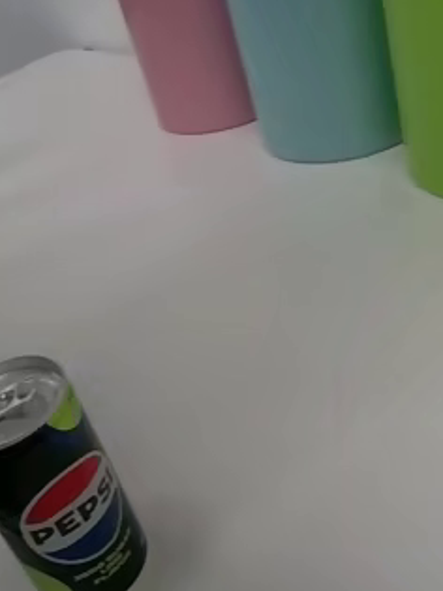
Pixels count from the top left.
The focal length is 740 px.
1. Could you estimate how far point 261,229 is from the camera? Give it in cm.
54.4 centimetres
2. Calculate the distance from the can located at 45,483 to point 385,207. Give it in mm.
343 millimetres
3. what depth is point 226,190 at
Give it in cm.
61.5 centimetres
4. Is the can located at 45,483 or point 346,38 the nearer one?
the can located at 45,483
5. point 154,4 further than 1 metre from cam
nope
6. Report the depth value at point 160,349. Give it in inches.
17.8 inches
